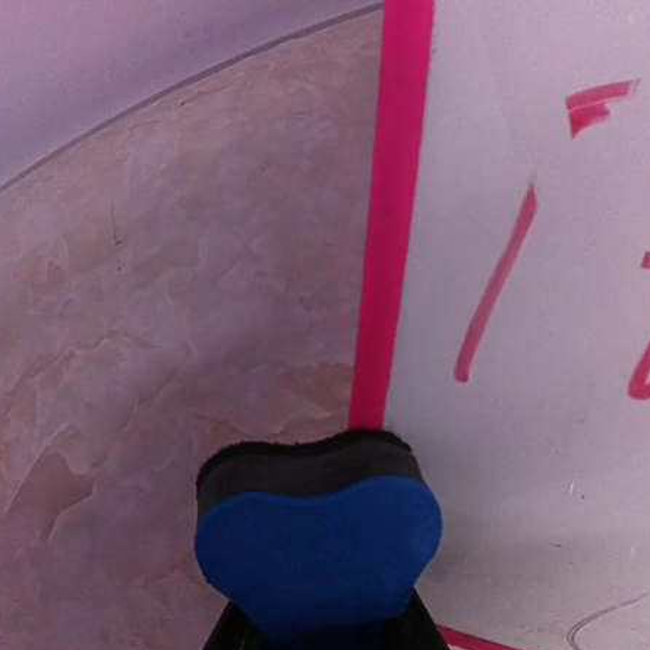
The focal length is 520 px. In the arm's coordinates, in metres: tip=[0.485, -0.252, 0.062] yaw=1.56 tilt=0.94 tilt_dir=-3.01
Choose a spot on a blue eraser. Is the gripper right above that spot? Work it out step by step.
Blue eraser: at (318, 540)
Going straight down, the gripper lands at: (322, 608)
Offset right in the picture ≈ 0.005 m
Offset up in the picture ≈ 0.011 m
Picture right, in the arm's axes = (cos(yaw), sin(yaw)) = (cos(1.56), sin(1.56)) = (0.011, 1.000)
Picture up, in the arm's axes = (-sin(yaw), cos(yaw)) = (-1.000, 0.011)
Move = offset right × picture right + offset up × picture up = 0.005 × (0.011, 1.000) + 0.011 × (-1.000, 0.011) = (-0.011, 0.005) m
Target = tip + move = (0.485, -0.252) + (-0.011, 0.005) = (0.474, -0.247) m
Length of the move = √((-0.011)² + 0.005²) = 0.012 m
Lined up (within 0.02 m)? 0.012 < 0.02, so yes
